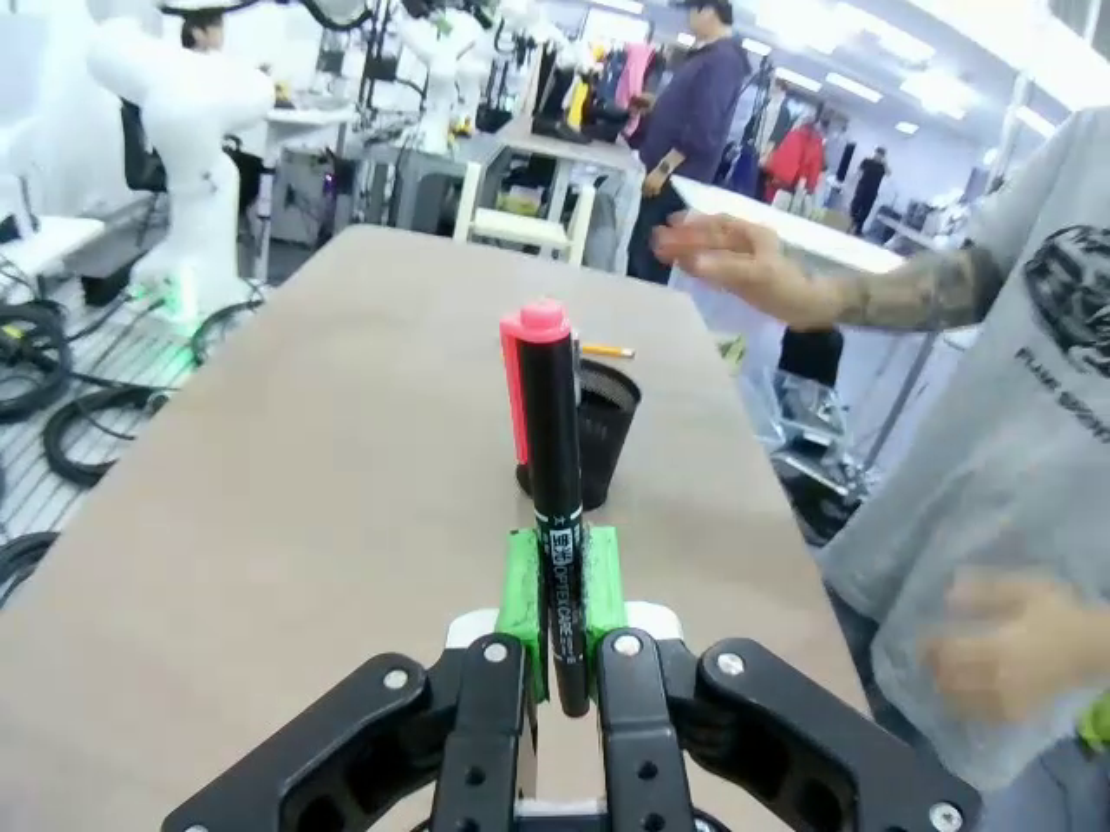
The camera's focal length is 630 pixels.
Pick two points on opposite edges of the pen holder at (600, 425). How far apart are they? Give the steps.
Real span ≈ 10.8 cm
Edge pixels: (605, 499), (611, 367)
Span in the image = sqrt((611 - 605)^2 + (499 - 367)^2) = 132 px
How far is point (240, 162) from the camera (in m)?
2.214
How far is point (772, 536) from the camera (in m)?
0.535
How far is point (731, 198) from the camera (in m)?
2.213
